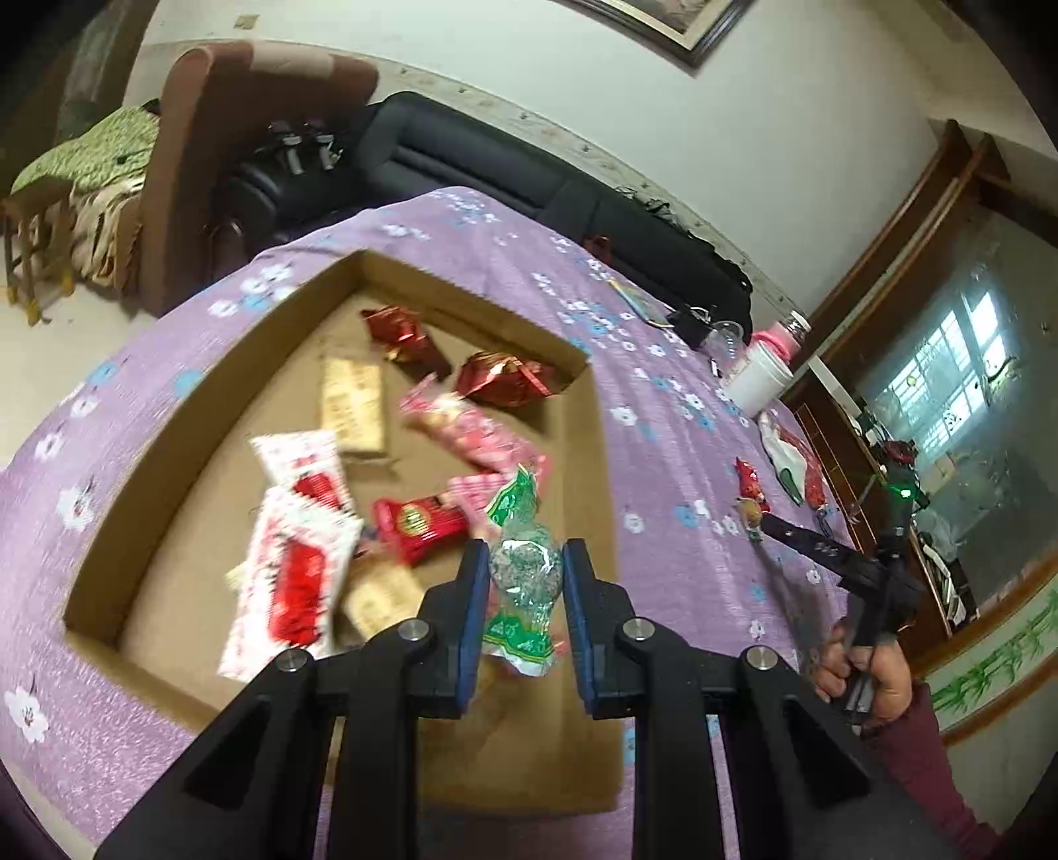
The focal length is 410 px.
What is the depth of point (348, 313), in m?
0.26
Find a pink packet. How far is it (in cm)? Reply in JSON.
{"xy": [446, 416], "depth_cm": 22.5}
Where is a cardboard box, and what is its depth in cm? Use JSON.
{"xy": [545, 769], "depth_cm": 13.7}
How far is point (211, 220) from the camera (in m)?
0.85
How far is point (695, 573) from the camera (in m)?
0.28
